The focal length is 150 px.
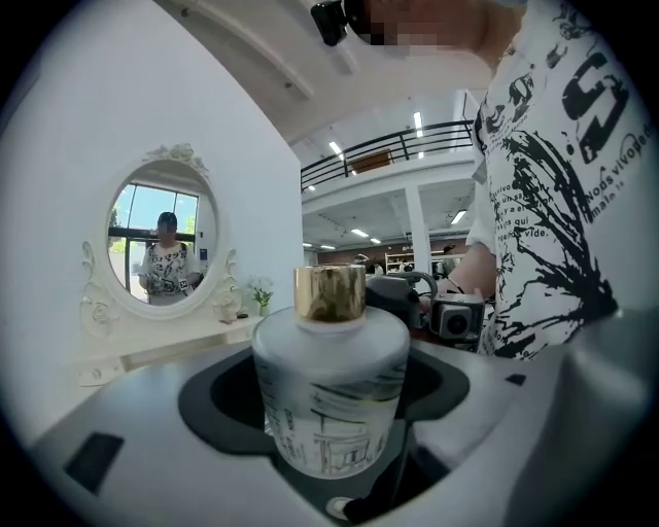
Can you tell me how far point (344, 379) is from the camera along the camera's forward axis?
58mm

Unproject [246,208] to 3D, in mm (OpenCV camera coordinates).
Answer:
(-449, -293, 762)

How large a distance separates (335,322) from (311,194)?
3817 mm

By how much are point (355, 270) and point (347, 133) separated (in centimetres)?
556.0

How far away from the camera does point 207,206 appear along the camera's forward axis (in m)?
0.595

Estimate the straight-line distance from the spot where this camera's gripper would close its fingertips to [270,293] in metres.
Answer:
0.713

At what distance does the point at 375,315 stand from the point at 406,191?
2968 millimetres

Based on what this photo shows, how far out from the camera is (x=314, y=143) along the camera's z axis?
4.446 metres

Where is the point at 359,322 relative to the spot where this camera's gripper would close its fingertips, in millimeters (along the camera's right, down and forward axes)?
(9, -21, -30)

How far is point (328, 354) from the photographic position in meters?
0.065

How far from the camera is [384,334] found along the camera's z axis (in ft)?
0.254

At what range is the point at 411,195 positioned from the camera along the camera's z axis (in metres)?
2.384

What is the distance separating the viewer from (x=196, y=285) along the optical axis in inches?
21.02

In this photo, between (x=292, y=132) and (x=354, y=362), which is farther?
(x=292, y=132)

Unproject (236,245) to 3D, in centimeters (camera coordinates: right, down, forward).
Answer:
(-45.4, -8.2, 69.1)

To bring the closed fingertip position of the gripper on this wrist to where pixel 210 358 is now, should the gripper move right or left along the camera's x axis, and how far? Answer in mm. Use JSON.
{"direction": "left", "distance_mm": 73}

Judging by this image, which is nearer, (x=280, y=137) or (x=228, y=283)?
(x=228, y=283)

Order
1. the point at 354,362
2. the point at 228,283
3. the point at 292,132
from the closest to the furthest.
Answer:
the point at 354,362 → the point at 228,283 → the point at 292,132

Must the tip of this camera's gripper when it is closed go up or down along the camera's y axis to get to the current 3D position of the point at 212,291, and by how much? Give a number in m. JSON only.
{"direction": "down", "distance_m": 0.073}

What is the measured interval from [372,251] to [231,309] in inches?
207.86

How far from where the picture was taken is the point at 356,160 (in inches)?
121.99

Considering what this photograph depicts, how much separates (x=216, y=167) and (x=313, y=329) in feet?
2.932

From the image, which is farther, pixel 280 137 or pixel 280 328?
pixel 280 137

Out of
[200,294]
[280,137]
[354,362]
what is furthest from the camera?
[280,137]

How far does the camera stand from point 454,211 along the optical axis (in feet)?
11.851

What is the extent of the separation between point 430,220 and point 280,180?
468.1 cm

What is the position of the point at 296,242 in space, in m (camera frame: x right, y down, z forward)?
(-0.254, -0.152, 1.164)
